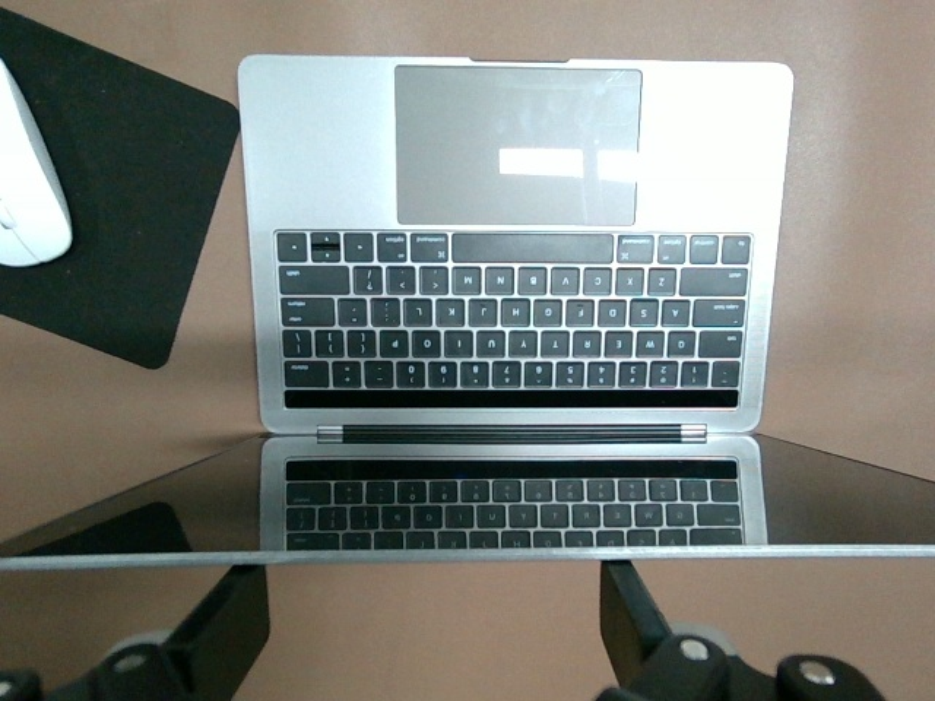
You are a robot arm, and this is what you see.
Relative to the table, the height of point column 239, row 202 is 0 centimetres.
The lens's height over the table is 33 centimetres.
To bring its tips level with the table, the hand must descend 18 centimetres.
